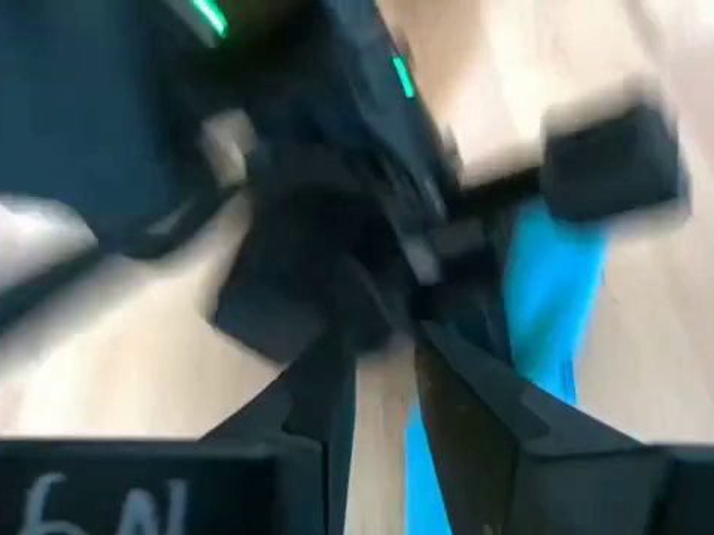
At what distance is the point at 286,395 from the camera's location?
0.070m

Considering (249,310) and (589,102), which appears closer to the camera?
(249,310)

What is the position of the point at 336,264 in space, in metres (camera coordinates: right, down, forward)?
(-0.006, -0.001, 0.134)

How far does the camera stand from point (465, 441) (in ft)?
0.254

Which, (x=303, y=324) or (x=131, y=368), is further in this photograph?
(x=131, y=368)

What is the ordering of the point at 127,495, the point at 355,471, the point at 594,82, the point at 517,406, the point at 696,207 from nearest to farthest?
1. the point at 127,495
2. the point at 517,406
3. the point at 355,471
4. the point at 696,207
5. the point at 594,82

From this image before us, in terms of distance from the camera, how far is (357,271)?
13.3 cm

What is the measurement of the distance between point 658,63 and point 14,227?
16.84 inches

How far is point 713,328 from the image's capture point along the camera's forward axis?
221mm

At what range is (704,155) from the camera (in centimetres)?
27.0

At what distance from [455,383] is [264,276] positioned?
0.073 meters

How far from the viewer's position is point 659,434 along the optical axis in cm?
20.1

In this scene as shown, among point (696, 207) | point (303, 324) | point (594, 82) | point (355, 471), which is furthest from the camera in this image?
point (594, 82)

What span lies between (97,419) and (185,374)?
0.155 feet

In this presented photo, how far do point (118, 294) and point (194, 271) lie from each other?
0.045m

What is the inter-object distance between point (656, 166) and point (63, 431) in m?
0.267

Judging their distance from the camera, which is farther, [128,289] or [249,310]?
[128,289]

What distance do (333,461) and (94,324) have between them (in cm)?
23.2

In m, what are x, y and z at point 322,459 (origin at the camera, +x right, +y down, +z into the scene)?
(-0.005, 0.026, 0.065)

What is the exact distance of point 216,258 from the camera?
0.892 ft

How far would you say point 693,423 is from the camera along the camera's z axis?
202mm

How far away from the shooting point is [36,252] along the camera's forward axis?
0.290 m

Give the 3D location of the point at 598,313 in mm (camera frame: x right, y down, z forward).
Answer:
(113, 22, 231)
